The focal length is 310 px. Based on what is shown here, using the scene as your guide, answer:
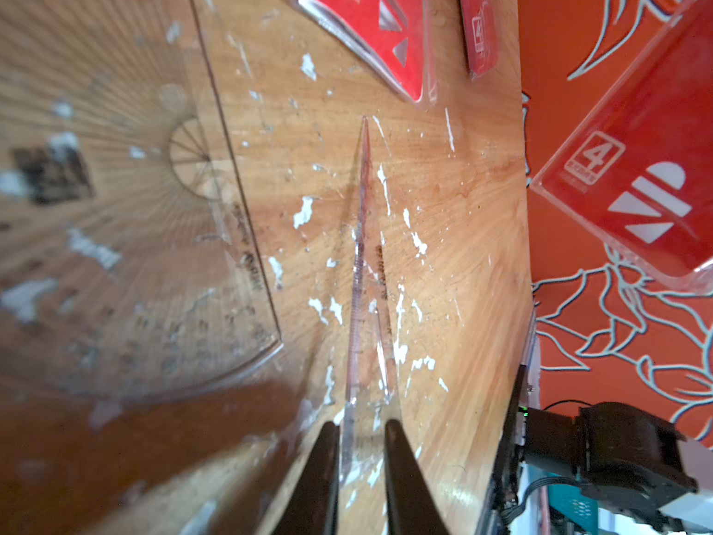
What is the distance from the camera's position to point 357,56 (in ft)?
0.40

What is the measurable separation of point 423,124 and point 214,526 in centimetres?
18.0

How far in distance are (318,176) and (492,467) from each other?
330 millimetres

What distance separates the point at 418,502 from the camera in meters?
0.07

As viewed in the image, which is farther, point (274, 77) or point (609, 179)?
point (609, 179)

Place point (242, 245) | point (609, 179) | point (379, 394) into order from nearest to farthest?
point (242, 245)
point (379, 394)
point (609, 179)

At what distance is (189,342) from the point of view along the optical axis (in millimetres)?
70

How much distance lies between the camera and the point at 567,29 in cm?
49.1

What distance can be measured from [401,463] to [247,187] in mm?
76

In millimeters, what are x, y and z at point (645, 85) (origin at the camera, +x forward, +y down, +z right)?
(147, -83, 141)

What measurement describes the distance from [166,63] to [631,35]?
664 millimetres

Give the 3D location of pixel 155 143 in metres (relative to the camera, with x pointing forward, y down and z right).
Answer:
(0.064, -0.024, -0.042)

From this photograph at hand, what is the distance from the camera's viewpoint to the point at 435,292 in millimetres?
189

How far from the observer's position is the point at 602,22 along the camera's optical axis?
18.39 inches

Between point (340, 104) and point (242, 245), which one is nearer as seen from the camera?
point (242, 245)

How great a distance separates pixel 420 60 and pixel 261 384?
14.8 cm

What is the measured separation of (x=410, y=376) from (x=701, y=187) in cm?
15.8

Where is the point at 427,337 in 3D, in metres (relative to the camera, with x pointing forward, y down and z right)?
(0.179, 0.037, 0.041)

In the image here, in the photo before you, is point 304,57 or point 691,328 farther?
point 691,328

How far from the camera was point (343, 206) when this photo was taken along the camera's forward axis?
0.12m

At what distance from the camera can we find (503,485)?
32.6cm

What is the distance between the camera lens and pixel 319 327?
0.11 m

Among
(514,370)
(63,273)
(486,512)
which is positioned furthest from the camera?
(514,370)
